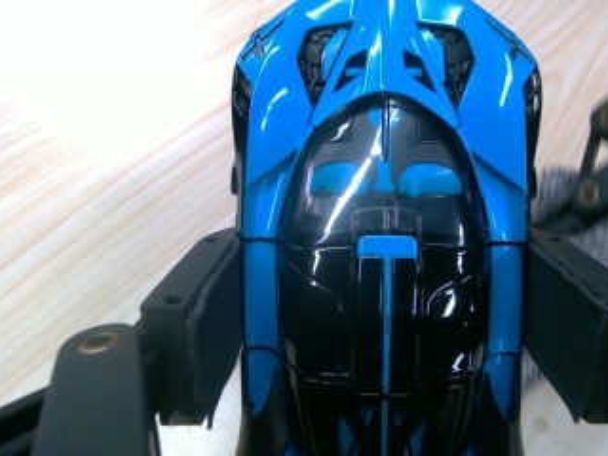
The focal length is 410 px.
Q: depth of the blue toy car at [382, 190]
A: about 3.0 inches
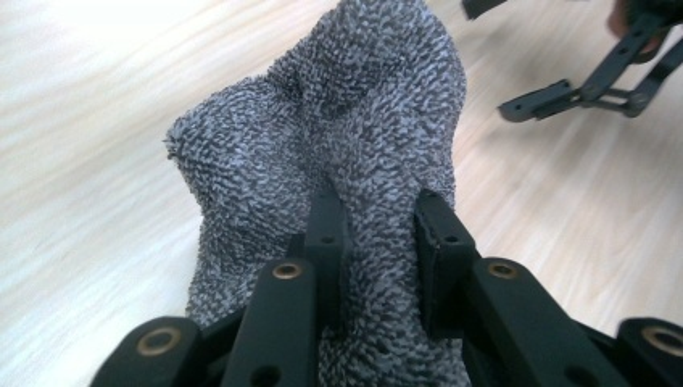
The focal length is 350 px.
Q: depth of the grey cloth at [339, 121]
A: about 3.6 inches
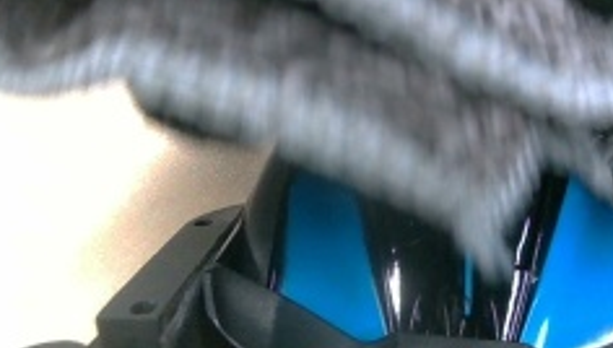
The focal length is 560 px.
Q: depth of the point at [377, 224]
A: about 3.0 inches
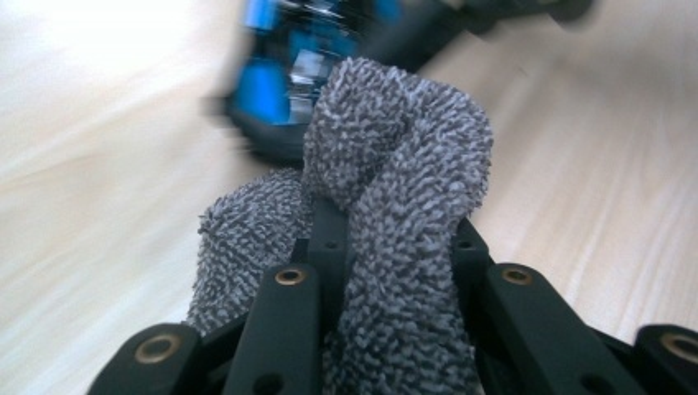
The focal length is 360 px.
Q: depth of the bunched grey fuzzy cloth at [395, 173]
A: about 3.0 inches
